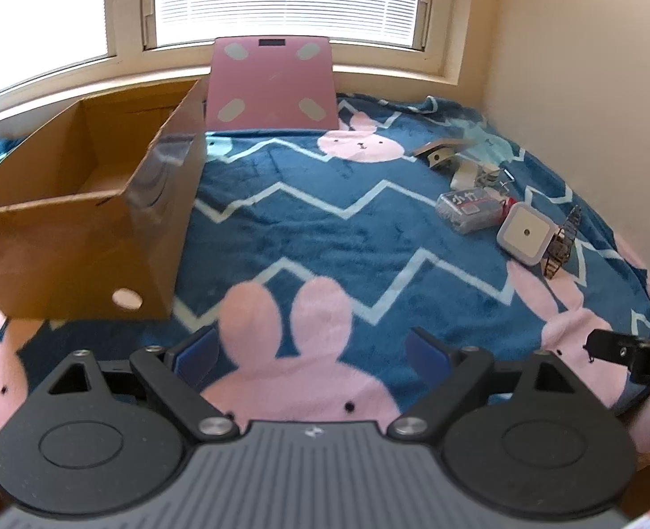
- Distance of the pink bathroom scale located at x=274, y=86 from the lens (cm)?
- 58.9 cm
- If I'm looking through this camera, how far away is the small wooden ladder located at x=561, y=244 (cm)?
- 35.2 cm
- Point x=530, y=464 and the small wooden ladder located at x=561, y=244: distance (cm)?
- 41.3 cm
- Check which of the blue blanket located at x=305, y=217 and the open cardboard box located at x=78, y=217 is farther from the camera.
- The blue blanket
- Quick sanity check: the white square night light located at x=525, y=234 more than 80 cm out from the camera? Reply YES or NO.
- NO
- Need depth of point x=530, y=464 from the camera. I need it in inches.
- 1.8 in
